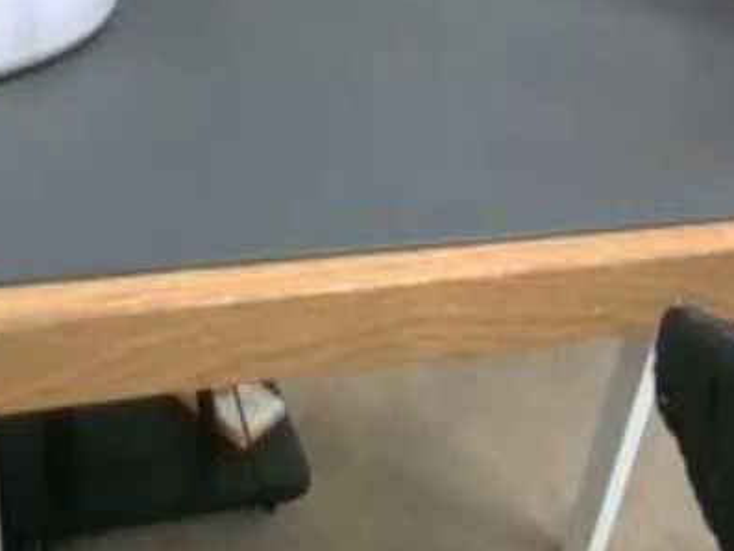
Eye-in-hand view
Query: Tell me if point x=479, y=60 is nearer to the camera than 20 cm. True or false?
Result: False.
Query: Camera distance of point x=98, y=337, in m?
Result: 0.234 m.
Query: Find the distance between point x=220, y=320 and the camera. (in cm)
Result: 24.6 cm.
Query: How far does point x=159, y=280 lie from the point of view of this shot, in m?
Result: 0.245 m.
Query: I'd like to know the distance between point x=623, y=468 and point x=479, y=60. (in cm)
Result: 96.4 cm.
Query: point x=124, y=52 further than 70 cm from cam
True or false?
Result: False.
